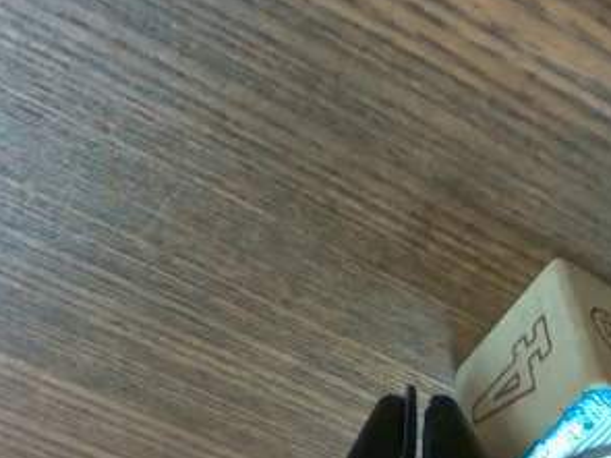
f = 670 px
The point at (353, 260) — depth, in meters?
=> 0.108 meters.
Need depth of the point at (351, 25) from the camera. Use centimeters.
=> 9.1 centimeters.
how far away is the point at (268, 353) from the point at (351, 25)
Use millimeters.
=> 58 millimeters.
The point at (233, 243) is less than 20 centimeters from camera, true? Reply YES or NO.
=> YES.
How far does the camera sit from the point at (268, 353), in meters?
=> 0.119 meters.
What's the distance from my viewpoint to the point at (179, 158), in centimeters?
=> 10.6 centimeters.
